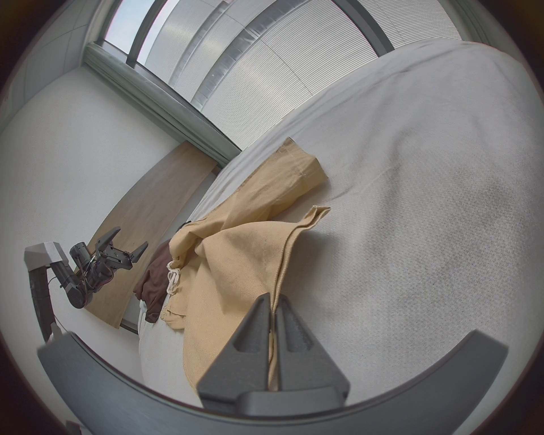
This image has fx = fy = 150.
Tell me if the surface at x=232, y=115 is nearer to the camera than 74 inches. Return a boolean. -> True
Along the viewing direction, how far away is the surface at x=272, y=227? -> Approximately 4.3 inches
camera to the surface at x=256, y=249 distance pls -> Approximately 4.4 inches
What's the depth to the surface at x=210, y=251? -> Approximately 5.9 inches
